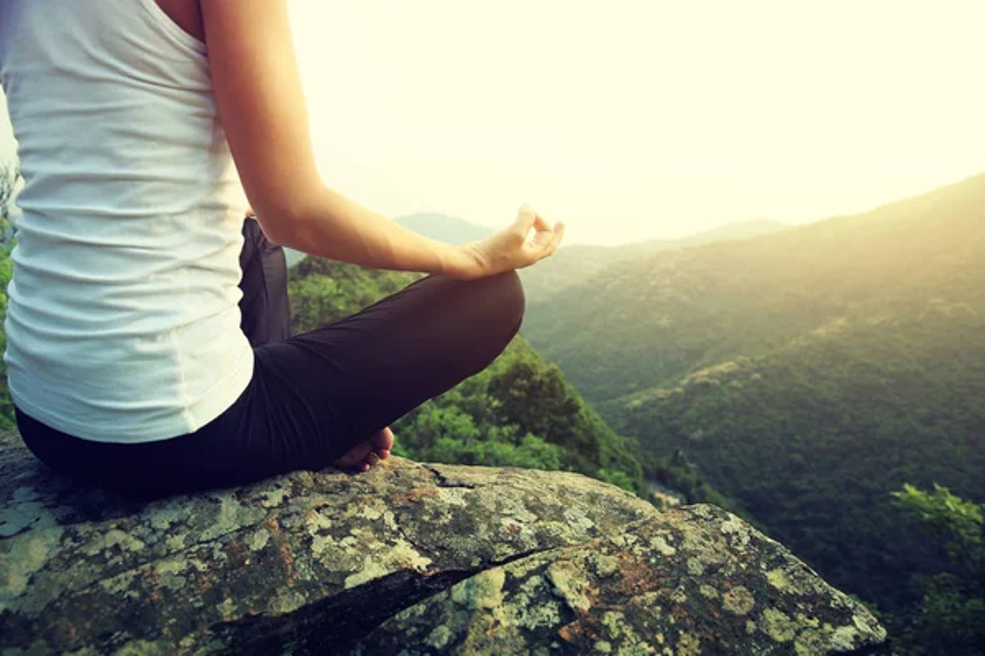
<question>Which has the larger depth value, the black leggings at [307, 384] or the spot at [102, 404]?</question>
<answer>The black leggings at [307, 384]</answer>
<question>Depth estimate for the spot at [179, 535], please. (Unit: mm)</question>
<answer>Approximately 752 millimetres</answer>
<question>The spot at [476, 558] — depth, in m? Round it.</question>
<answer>Approximately 0.81 metres</answer>
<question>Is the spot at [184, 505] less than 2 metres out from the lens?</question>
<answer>Yep</answer>
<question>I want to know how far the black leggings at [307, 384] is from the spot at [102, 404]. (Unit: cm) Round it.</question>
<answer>Approximately 20 centimetres</answer>
